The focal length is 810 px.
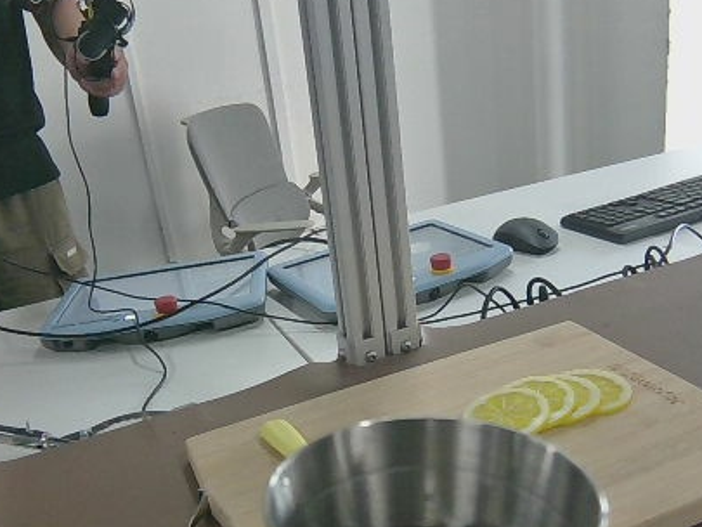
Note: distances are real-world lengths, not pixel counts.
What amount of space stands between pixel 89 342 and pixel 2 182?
1.868 feet

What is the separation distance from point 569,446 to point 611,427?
0.035 m

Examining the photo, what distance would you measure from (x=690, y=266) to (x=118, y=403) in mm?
621

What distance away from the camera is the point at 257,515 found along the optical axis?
18.36 inches

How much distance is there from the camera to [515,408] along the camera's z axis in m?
0.529

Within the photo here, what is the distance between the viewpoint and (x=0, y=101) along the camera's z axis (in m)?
1.461

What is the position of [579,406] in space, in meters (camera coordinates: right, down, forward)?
(0.151, 0.094, 0.525)

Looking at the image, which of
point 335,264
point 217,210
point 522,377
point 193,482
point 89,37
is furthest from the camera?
point 217,210

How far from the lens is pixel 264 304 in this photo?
106.3cm

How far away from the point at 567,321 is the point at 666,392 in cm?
13.6

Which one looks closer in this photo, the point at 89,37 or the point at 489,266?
the point at 489,266

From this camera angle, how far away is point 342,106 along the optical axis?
60.0cm

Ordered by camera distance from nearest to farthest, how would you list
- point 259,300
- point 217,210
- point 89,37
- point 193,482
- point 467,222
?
point 193,482 < point 259,300 < point 89,37 < point 467,222 < point 217,210

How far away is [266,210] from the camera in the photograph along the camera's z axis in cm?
219.9

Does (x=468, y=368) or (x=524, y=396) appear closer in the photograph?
(x=524, y=396)

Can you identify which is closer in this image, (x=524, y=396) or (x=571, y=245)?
(x=524, y=396)

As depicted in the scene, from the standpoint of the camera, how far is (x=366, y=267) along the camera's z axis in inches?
25.26

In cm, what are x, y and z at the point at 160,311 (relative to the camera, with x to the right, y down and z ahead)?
(-24.5, 6.2, 103.8)

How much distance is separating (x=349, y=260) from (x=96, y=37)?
0.696 metres

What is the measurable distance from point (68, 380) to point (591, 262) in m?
0.704

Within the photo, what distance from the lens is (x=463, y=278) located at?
3.460 ft

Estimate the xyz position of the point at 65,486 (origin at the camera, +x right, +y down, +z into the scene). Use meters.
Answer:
(-0.199, 0.155, 0.554)

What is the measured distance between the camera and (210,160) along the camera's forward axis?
6.814ft
